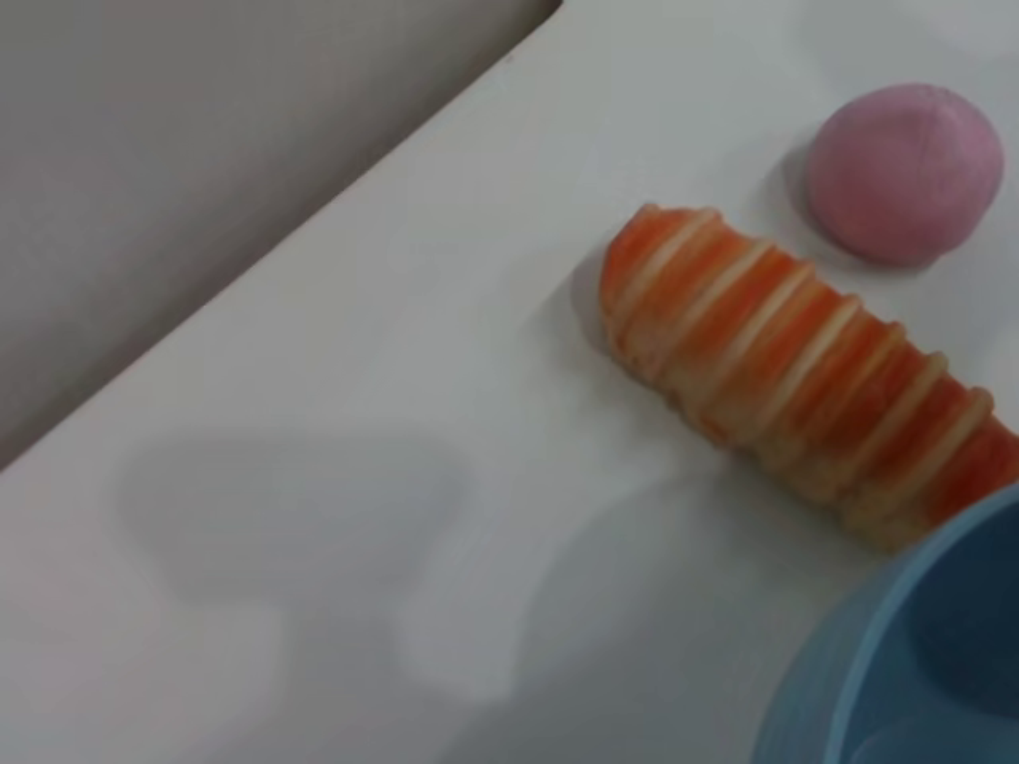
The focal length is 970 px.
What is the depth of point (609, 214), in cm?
35.5
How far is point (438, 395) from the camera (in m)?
0.32
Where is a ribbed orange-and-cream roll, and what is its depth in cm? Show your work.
Position in the image: (804, 400)
Edges: (751, 456), (855, 300)
Apparent size = √((855 - 751)² + (456 - 300)²) = 187 px
Real size ≈ 5.8 cm
Depth = focal length · real size / apparent size = 970 · 5.8 / 187 = 30.1 cm
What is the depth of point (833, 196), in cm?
34.0
